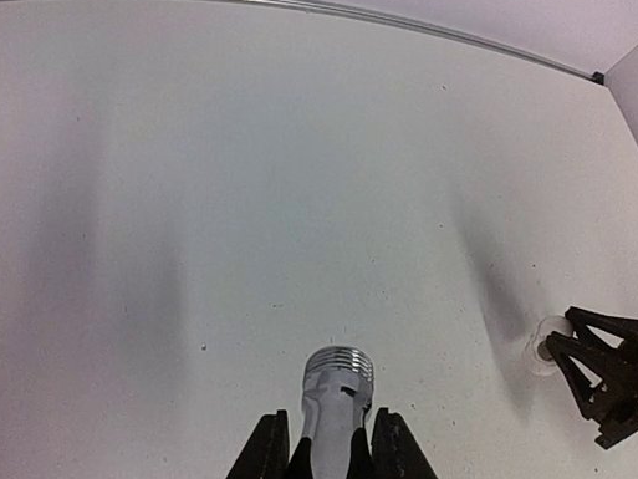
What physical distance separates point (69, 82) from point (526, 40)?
2.213 ft

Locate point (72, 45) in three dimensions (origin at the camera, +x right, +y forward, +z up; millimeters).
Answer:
(-249, 344, 189)

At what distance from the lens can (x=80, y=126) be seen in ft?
1.046

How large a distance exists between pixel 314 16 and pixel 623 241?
0.520 meters

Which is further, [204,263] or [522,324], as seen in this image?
[522,324]

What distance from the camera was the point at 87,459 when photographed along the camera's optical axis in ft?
0.769

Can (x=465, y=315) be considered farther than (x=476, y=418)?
Yes

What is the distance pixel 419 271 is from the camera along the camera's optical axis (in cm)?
37.0

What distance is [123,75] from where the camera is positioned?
1.148 feet

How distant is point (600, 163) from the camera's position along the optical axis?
545 millimetres

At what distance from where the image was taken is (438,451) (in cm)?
31.1

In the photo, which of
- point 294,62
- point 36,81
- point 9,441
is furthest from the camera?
point 294,62

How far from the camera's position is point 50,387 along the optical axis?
244 millimetres

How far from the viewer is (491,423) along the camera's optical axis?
13.16 inches

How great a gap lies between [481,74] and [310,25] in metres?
0.246

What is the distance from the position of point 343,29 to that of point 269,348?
0.374 m

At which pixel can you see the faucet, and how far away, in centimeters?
[337,385], 10.3 centimeters

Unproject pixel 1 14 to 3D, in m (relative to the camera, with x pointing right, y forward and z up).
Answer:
(-0.354, 0.329, 0.239)
